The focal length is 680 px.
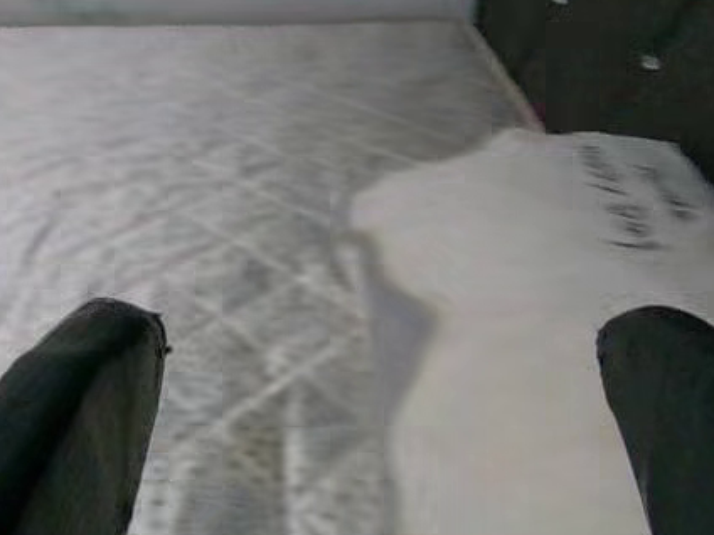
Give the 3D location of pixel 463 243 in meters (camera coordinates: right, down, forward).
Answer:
(0.072, -0.016, 0.470)

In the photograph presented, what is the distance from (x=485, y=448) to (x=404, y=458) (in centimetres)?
6.4

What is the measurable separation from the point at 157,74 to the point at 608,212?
837 millimetres

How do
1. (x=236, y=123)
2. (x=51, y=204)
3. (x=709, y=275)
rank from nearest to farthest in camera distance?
(x=709, y=275), (x=51, y=204), (x=236, y=123)

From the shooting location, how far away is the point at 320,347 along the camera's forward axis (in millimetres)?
614

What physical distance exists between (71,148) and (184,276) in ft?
1.114

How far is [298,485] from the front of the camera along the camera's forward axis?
0.498 meters

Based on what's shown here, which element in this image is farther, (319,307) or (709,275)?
(319,307)

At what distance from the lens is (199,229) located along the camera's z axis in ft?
2.481

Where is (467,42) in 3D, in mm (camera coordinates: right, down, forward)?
(194, -397, 1226)

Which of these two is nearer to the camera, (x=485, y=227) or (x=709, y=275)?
(x=709, y=275)

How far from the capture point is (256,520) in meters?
0.473

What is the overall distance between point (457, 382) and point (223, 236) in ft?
1.375

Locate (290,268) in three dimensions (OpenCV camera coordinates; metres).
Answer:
(-0.069, 0.002, 0.703)

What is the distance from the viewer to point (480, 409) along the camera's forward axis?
368 mm

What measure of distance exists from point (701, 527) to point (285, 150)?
2.802 ft

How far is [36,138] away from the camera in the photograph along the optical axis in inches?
36.14

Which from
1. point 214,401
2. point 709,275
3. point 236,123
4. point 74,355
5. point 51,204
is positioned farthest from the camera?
point 236,123

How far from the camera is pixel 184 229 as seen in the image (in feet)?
2.478

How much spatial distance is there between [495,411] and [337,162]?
0.573m

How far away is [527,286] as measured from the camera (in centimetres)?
41.9

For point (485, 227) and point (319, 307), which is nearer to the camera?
point (485, 227)

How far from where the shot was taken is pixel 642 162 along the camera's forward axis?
21.68 inches
